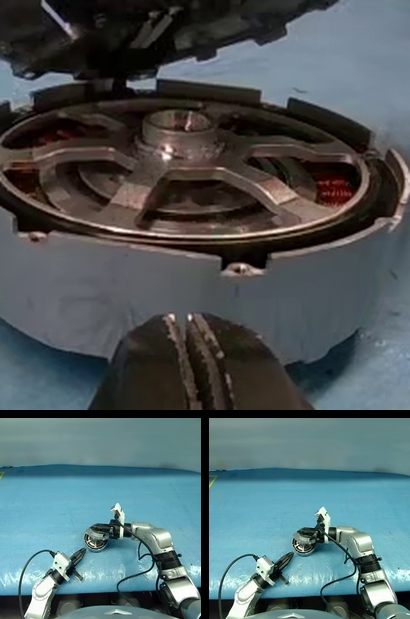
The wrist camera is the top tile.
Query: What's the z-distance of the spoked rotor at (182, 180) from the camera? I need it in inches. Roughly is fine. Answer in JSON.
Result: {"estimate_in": 6}
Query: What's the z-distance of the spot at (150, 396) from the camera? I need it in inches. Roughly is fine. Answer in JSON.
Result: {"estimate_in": 3}
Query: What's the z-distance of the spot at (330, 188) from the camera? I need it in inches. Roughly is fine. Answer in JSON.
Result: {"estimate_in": 6}
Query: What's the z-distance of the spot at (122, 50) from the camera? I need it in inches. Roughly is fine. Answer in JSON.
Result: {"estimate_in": 6}
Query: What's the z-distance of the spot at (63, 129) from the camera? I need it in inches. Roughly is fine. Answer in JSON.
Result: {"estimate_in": 6}
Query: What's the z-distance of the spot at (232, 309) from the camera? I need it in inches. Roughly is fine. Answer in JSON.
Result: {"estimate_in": 5}
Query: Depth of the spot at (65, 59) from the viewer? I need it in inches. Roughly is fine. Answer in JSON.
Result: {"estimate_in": 6}
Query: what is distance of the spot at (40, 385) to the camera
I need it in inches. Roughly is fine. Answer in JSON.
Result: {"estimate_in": 5}
